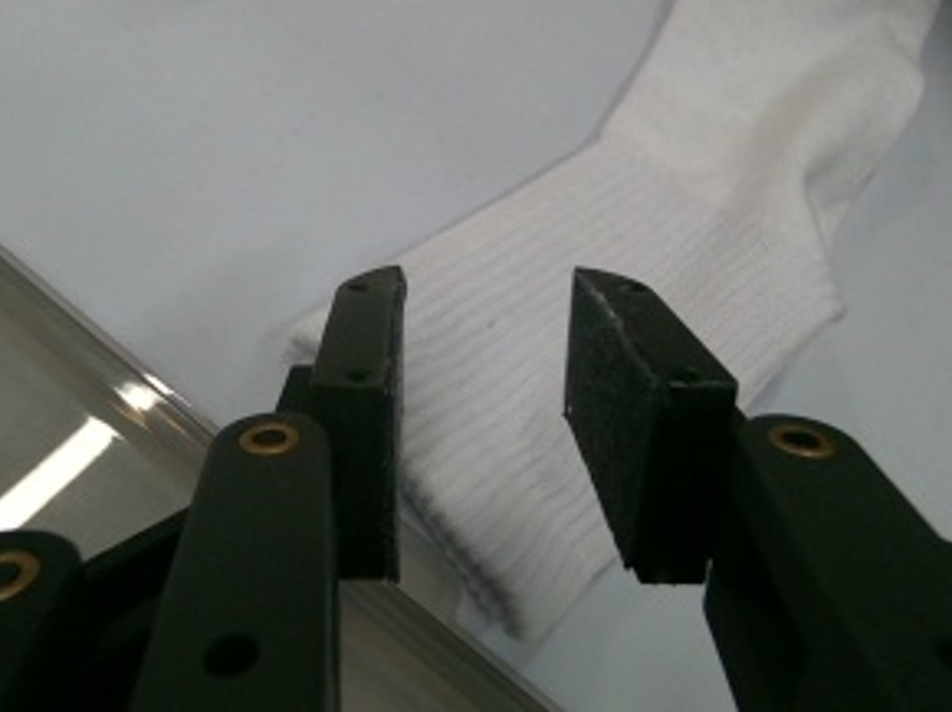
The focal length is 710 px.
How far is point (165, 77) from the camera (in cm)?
15.3
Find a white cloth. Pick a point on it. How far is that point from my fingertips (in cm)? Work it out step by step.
Where the fingertips would meet: pixel (481, 359), depth ≈ 11.2 cm
White cloth: pixel (694, 205), depth ≈ 17.6 cm
Ahead = object depth − fingertip depth = 17.6 − 11.2 = 6.4 cm
Right of the fingertips ≈ 5.9 cm
Down from the fingertips ≈ -3.4 cm
Straight-line distance = √(ahead² + right² + down²) = √(6.4² + 5.9² + (-3.4)²) = 9.3 cm
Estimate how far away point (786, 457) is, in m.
0.068
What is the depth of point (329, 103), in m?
0.162
